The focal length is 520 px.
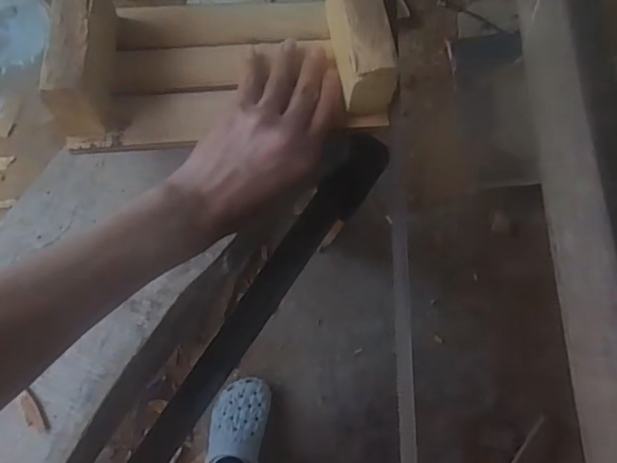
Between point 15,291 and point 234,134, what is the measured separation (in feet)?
0.564

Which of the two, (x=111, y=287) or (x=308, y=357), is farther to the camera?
(x=308, y=357)

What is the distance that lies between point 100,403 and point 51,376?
0.047m

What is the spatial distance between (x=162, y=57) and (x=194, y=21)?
0.077m

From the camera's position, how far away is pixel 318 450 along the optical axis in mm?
1116

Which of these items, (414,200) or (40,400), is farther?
(414,200)

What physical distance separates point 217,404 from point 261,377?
0.366 ft

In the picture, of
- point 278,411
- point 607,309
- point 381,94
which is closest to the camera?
point 607,309

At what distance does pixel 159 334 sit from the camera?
44.0 centimetres

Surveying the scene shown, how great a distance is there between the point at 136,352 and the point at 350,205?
28.0 cm

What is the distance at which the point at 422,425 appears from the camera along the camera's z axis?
1.204m

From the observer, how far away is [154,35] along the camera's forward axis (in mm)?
449

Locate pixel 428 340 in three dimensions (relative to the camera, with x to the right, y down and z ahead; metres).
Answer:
(0.267, 0.243, 1.192)

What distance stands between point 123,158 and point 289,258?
0.198 m

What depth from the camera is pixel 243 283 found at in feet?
1.635

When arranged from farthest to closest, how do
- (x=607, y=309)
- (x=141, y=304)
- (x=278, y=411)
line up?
(x=278, y=411)
(x=141, y=304)
(x=607, y=309)

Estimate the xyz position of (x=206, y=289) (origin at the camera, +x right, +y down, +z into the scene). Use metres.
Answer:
(-0.089, 0.051, 0.452)

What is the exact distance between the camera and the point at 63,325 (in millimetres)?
309

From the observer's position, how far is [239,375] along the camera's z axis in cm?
117.8

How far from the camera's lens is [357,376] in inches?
45.02

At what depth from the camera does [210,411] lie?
1.141 m

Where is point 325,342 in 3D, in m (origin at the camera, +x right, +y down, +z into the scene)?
(0.036, 0.243, 1.153)

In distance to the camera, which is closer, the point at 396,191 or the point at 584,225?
the point at 584,225
